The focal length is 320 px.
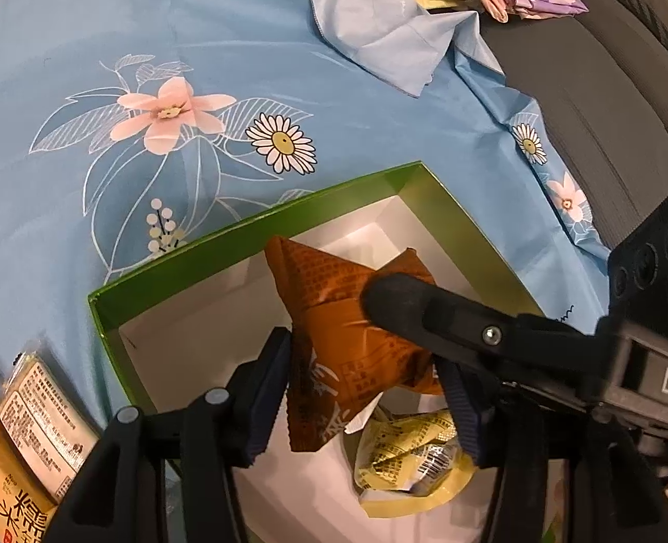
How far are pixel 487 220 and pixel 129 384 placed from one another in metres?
0.356

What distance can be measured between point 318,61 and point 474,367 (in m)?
0.395

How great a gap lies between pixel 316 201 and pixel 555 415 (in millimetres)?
133

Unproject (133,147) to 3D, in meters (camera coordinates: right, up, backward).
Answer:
(-0.150, 0.087, -0.188)

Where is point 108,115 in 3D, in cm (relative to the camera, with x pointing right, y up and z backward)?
(-19.3, 12.4, -19.4)

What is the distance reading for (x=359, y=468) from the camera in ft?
0.432

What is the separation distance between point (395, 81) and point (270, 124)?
23.7 centimetres

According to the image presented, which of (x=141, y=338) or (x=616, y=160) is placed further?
(x=616, y=160)

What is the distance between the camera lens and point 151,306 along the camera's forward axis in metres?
0.126

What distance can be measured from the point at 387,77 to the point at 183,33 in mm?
279

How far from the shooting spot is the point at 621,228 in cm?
39.8

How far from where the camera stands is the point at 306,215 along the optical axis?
0.520ft

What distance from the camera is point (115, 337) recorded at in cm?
10.4

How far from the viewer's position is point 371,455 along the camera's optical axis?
0.424ft

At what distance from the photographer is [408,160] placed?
0.315 metres

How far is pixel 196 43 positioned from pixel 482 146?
405 mm

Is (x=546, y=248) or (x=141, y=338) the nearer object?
(x=141, y=338)

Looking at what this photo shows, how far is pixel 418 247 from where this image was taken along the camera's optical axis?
0.746 ft

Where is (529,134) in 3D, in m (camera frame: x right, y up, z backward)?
(0.293, 0.208, -0.386)

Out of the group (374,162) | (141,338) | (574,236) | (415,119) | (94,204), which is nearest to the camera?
(141,338)

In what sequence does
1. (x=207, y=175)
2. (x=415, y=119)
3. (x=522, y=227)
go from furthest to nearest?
(x=415, y=119) → (x=522, y=227) → (x=207, y=175)

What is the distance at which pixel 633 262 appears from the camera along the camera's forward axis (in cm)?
10.9

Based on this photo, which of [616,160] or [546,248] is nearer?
[546,248]
